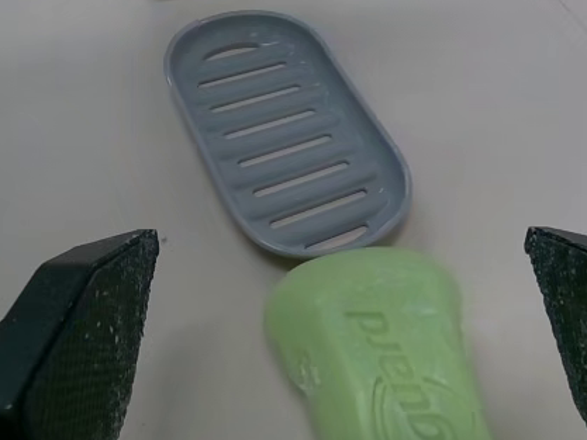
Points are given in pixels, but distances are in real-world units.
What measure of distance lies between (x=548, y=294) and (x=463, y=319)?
0.05 meters

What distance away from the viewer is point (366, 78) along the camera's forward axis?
0.20 metres

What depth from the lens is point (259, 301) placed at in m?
0.15

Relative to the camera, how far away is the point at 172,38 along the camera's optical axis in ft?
0.66

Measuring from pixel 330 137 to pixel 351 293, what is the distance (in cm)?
7.0

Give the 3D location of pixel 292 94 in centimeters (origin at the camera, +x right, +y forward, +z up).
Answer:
(-0.1, 19.0, 4.3)

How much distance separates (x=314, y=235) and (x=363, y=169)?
30 mm

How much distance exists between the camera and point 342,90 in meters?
0.19

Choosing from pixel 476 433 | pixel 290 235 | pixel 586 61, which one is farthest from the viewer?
pixel 586 61

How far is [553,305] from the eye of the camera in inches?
3.81

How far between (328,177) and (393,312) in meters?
0.06

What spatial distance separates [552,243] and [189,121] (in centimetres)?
11.6

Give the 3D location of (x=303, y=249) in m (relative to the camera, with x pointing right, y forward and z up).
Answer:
(0.003, 0.154, -0.008)

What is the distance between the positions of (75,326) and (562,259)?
77 mm

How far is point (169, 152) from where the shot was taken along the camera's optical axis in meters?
0.18

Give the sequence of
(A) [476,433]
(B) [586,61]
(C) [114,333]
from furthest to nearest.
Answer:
(B) [586,61] > (A) [476,433] > (C) [114,333]

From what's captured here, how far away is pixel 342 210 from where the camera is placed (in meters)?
0.17

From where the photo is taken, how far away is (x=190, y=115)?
17.6cm

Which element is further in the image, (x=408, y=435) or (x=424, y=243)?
(x=424, y=243)

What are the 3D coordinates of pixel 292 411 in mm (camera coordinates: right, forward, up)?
(0, 133, -46)

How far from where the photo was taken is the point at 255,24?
20.3 centimetres

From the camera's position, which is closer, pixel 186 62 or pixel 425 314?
pixel 425 314

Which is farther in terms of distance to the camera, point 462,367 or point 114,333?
point 462,367
